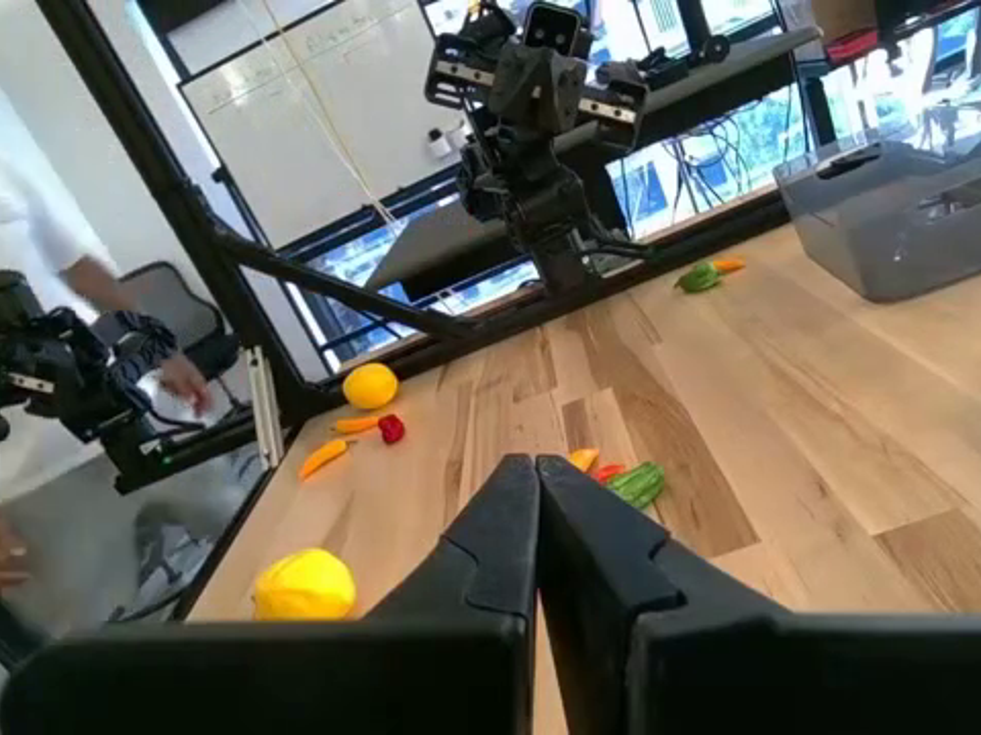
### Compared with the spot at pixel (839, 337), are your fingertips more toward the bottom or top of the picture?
bottom

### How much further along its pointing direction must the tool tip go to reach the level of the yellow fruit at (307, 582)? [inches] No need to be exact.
9

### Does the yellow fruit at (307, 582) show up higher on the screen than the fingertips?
no

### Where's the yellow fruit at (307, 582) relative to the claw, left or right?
left

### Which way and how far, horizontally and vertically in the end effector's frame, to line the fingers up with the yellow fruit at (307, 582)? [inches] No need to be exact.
4 left, then 8 down

